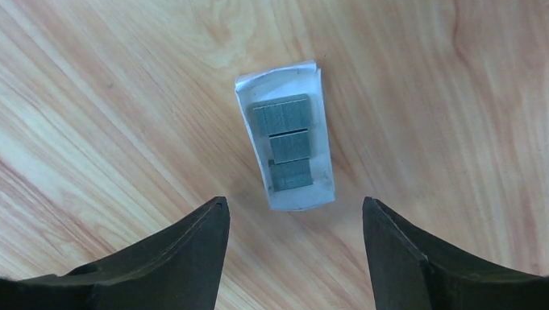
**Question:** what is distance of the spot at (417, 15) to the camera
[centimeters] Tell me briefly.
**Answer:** About 12.6 centimetres from the camera.

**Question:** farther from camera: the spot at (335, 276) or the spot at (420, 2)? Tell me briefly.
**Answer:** I'd go with the spot at (335, 276).

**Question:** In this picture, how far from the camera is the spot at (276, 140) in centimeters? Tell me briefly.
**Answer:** It's roughly 13.7 centimetres from the lens.

